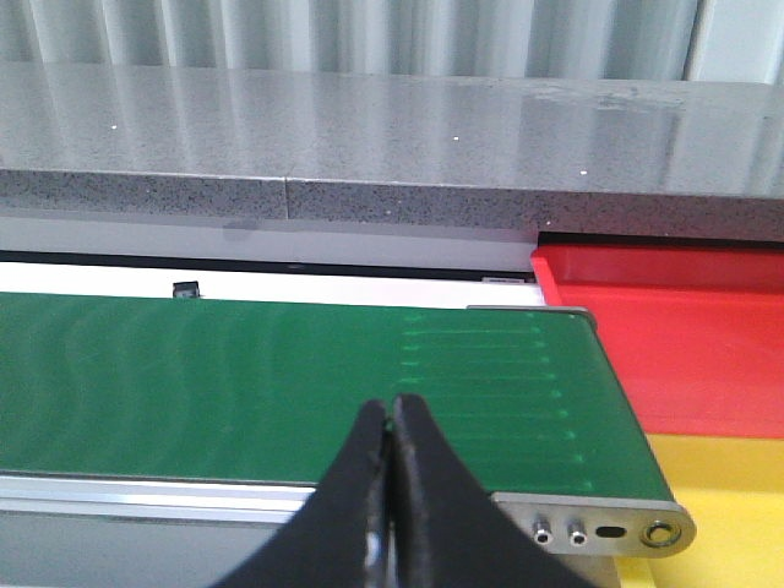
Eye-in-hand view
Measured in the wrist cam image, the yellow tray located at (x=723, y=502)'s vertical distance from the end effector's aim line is 156 millimeters down.
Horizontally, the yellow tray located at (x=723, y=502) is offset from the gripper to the right.
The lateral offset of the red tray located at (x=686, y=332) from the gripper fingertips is 230 millimeters to the right.
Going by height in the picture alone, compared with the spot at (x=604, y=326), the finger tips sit lower.
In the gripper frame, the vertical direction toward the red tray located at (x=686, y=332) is down.
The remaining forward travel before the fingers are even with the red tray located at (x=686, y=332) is 338 millimeters.
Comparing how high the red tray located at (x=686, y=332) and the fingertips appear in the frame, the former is higher.
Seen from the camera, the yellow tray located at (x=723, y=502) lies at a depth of 326 millimeters.
